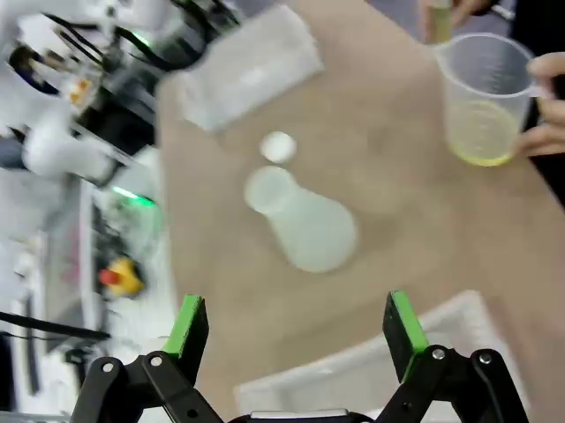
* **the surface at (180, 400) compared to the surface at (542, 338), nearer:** surface at (180, 400)
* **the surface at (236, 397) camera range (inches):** 16.1
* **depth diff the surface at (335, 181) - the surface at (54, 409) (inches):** -8.7
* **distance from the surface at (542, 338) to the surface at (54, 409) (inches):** 48.3
